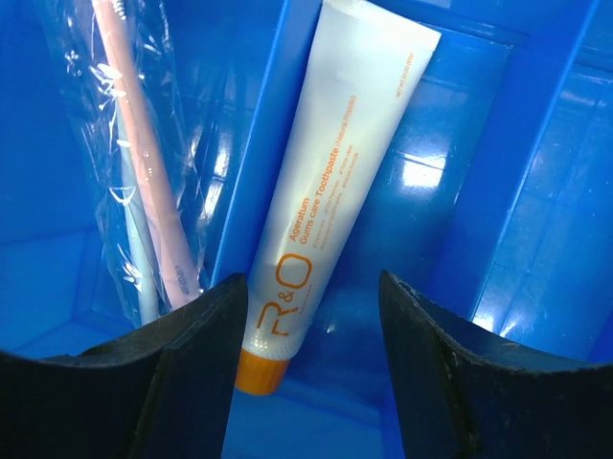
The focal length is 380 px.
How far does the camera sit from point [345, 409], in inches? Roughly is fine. roughly 7 in
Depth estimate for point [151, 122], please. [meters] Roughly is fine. roughly 0.13 m
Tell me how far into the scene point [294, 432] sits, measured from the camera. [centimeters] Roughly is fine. roughly 16 cm
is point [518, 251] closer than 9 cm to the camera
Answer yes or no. no
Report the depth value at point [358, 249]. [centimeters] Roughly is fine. roughly 18 cm
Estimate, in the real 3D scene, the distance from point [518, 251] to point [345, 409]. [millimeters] roughly 111 mm
